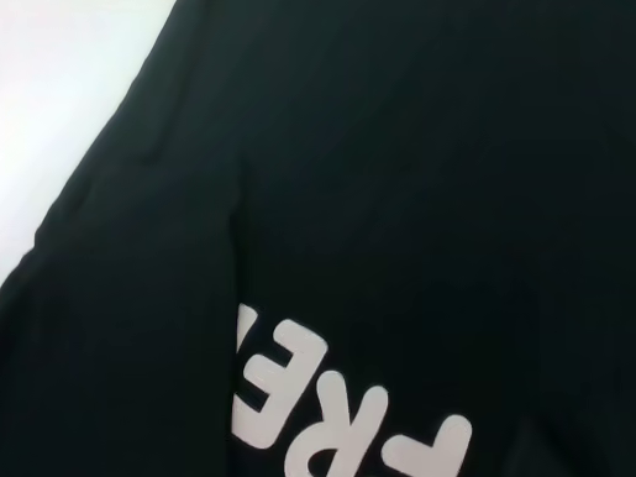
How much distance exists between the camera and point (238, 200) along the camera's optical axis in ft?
1.262

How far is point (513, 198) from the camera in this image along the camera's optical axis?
1.053 feet

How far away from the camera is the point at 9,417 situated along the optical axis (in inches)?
14.79

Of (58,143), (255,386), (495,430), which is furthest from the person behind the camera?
(58,143)

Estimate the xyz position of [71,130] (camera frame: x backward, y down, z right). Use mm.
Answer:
(-488, -69, -157)

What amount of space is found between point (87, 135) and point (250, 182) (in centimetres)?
14.6

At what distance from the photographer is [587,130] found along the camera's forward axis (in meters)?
0.324

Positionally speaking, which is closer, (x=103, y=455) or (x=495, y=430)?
(x=495, y=430)

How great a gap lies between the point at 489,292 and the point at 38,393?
0.740 ft

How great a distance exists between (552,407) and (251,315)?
0.468 ft

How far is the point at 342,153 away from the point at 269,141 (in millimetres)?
46

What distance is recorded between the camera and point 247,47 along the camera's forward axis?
44.6cm

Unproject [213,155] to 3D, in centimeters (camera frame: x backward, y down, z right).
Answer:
(-41.0, -4.5, -5.7)

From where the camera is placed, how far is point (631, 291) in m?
0.280

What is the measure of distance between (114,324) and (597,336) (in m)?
0.230

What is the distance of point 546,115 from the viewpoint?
0.337m

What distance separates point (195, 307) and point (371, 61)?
0.159 meters

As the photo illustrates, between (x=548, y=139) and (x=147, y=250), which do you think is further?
(x=147, y=250)

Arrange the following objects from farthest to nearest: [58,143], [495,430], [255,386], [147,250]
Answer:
1. [58,143]
2. [147,250]
3. [255,386]
4. [495,430]

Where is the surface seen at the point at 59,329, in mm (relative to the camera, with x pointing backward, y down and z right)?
(-392, 47, -132)

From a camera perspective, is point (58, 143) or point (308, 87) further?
point (58, 143)

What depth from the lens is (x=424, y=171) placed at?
0.348m

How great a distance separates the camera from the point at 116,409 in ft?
1.154
